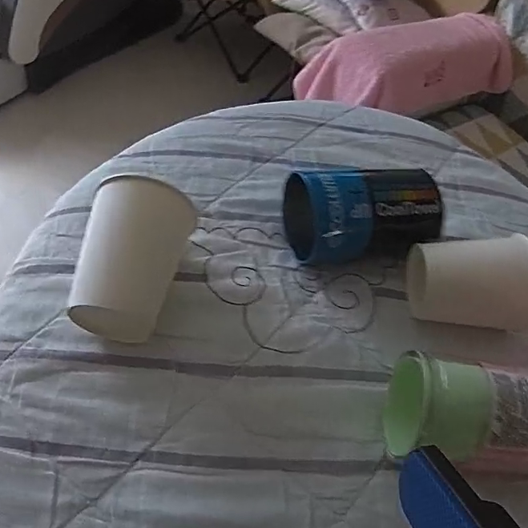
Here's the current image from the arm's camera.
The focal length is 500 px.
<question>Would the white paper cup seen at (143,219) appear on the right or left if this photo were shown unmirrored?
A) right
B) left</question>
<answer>B)</answer>
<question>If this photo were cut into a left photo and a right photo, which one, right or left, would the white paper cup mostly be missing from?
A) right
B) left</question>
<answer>A)</answer>
